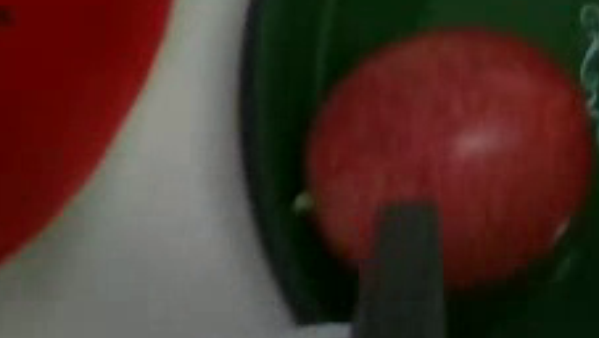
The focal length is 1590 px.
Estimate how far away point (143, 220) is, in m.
0.391
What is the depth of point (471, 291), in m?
0.377
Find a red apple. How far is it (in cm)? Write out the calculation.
Position in the image: (460, 120)
Endpoints: (307, 158), (592, 158)
Size in the image = 592 - 307 = 285 px
Physical size ≈ 6.4 cm
Distance = focal length * physical size / size in the image = 1590 * 6.4 / 285 = 35.7 cm
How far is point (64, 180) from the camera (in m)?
0.378
